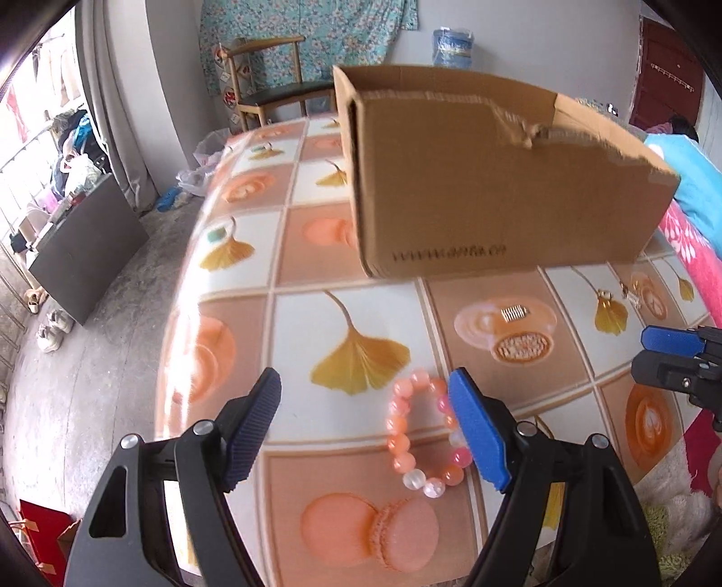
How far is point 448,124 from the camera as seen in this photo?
0.09 m

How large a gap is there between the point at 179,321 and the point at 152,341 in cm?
76.2

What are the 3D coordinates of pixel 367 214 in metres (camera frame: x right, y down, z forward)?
(0.003, -0.045, 0.135)

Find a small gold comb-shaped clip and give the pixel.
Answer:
(514, 311)

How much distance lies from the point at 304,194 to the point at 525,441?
253 mm

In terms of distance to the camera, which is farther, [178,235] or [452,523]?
[178,235]

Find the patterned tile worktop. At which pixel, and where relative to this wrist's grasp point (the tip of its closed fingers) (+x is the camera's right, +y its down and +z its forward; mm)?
(343, 316), offset (-11, -28, 33)

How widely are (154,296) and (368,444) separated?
102.4 cm

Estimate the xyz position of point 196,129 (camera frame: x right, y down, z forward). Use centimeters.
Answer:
(-94.1, -99.9, 114.2)

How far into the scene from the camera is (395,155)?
107 mm

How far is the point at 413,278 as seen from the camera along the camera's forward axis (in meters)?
0.18

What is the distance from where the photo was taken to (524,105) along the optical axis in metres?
0.24

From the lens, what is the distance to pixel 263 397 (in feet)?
0.31

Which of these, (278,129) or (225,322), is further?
(278,129)

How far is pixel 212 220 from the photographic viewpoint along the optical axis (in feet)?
0.78

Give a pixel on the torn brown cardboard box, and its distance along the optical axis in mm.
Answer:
(488,190), 124 mm

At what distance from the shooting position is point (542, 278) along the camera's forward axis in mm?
174

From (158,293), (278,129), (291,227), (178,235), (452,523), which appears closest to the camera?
(452,523)

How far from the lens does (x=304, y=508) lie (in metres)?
0.10

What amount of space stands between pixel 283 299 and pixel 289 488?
11.2 cm
